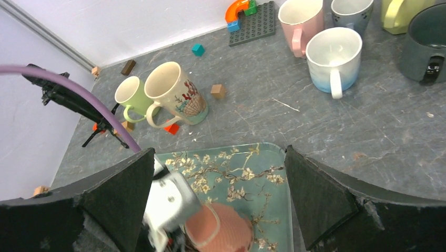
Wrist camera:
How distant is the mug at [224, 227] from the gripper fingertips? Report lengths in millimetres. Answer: Approximately 186 mm.
